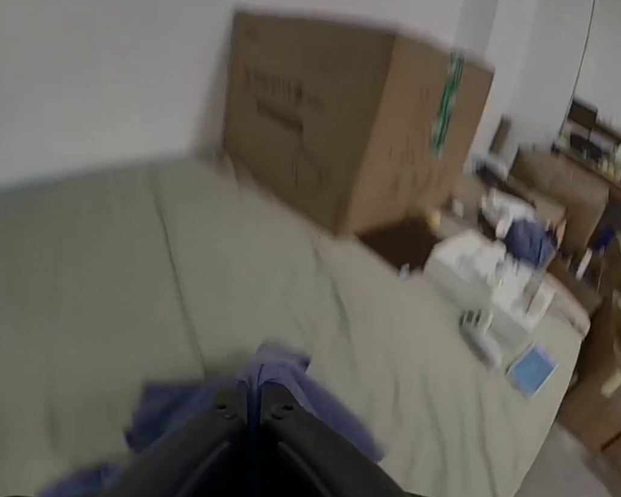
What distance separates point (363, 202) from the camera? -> 77.3 centimeters from the camera.
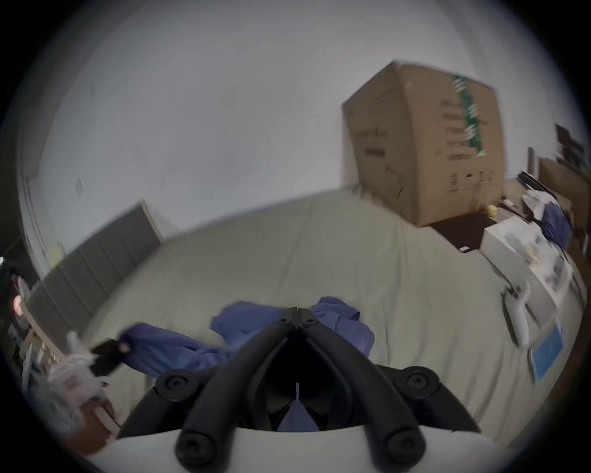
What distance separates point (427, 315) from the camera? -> 22.7 centimeters from the camera.
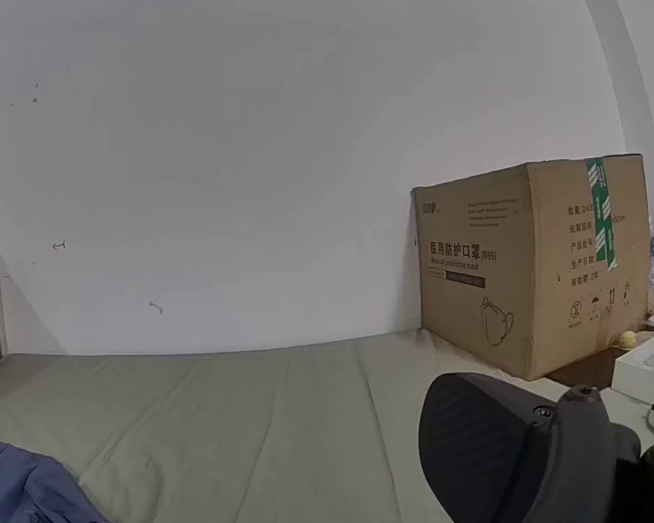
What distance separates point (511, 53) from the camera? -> 153.0 centimeters from the camera.
